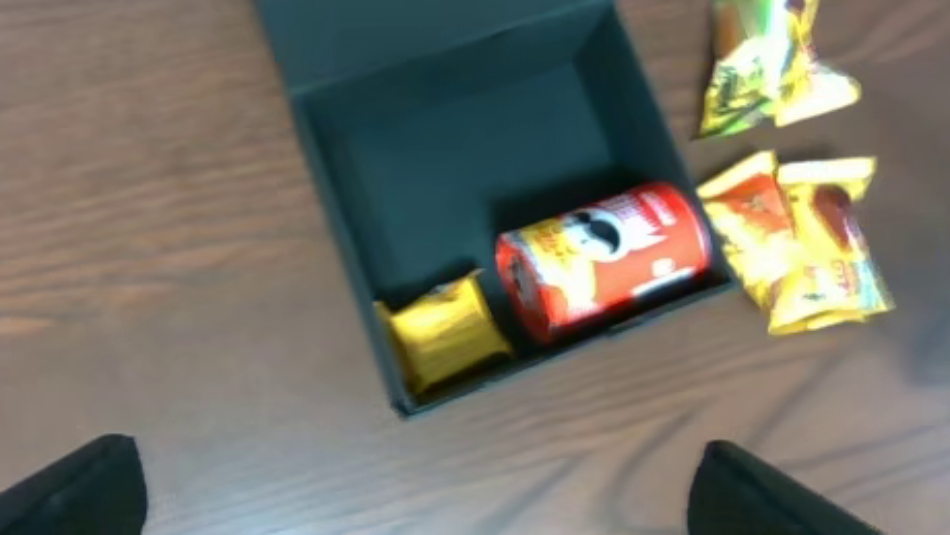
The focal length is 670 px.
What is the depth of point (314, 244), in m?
0.427
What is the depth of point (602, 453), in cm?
42.1
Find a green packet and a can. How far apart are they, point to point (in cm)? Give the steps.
Green packet: at (771, 81), depth ≈ 44.1 cm
Can: at (602, 255), depth ≈ 37.0 cm
Difference in the image plane ≈ 17.4 cm
Depth difference = 44.1 - 37.0 = 7.1 cm
Distance = √(difference in the image plane² + depth difference²) = √(17.4² + 7.1²) = 18.8 cm
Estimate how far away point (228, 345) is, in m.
0.412
